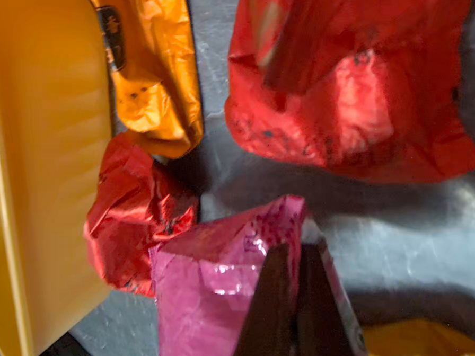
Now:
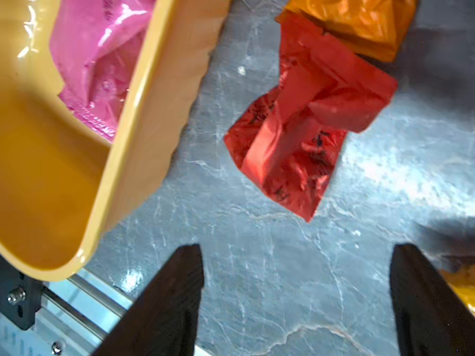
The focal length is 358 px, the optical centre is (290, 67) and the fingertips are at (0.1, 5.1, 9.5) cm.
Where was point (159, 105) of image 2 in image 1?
[45, 230]
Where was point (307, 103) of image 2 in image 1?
[107, 212]
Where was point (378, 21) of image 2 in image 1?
[170, 122]
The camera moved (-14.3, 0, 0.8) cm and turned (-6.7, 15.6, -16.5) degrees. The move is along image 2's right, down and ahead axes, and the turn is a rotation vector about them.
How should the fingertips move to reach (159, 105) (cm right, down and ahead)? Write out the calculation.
In image 1: (45, 230)
Lens distortion: small
With the camera's turn undone = (45, 230) rotated by (6.7, -15.6, 16.5) degrees = (-165, 112)
Disparity in x = -165 − 159 = -324 px
Pixels from centre = -165 − 290 = -455 px
Depth = (focal length × move right − pixels from centre × move ahead) / disparity = (358 × (-14.3) − (-455) × 0.8) / (-324) = (-5119.4 − (-364)) / (-324) = -4755.4 / (-324) = 14.7 cm
Right of the camera = (x − centre x) × depth / focal length = (159 − 290) × 14.7 / 358 = -5.4 cm
Down from the camera = (y − centre y) × depth / focal length = (105 − 67) × 14.7 / 358 = 1.6 cm
From the fingertips = (right, down, depth) − fingertips = (-5.4, 1.6, 14.7) − (0.1, 5.1, 9.5) = (-5.5, -3.5, 5.2) cm
Is that point where the fingertips would close? no
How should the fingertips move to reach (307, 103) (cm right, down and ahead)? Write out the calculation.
In image 1: (107, 212)
Lens distortion: small
With the camera's turn undone = (107, 212) rotated by (6.7, -15.6, 16.5) degrees = (-66, 109)
Disparity in x = -66 − 307 = -373 px
Pixels from centre = -66 − 290 = -356 px
Depth = (focal length × move right − pixels from centre × move ahead) / disparity = (358 × (-14.3) − (-356) × 0.8) / (-373) = (-5119.4 − (-284.8)) / (-373) = -4834.6 / (-373) = 13.0 cm
Right of the camera = (x − centre x) × depth / focal length = (307 − 290) × 13.0 / 358 = 0.6 cm
Down from the camera = (y − centre y) × depth / focal length = (103 − 67) × 13.0 / 358 = 1.3 cm
From the fingertips = (right, down, depth) − fingertips = (0.6, 1.3, 13.0) − (0.1, 5.1, 9.5) = (0.5, -3.8, 3.5) cm
Is that point where the fingertips would close? no
